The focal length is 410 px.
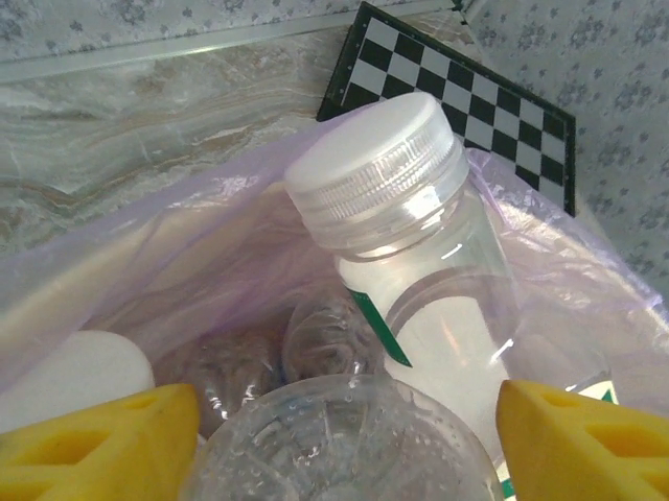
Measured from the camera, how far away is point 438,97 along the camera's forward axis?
520mm

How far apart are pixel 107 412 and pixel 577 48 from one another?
75.1cm

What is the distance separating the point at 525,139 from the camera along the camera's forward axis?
552 mm

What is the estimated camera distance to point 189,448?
0.09 metres

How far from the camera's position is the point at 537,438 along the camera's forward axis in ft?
0.24

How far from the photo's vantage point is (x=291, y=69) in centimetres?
50.9

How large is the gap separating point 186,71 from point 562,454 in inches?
19.73

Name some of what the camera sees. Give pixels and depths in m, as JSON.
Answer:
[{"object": "white-capped bottle", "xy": [418, 271], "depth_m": 0.116}]

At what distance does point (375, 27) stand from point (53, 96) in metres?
0.38

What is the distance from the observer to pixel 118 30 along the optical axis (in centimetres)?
43.9

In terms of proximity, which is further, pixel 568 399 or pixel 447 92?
pixel 447 92

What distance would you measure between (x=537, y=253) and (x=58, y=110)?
0.45m

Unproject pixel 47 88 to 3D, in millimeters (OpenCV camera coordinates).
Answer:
(-286, -160, 397)

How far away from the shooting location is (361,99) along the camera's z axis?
0.48 meters

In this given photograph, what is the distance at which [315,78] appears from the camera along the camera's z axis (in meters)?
0.52

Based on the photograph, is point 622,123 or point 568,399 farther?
point 622,123

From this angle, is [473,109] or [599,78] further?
[599,78]

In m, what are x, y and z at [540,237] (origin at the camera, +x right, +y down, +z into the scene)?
(0.067, -0.005, 0.136)
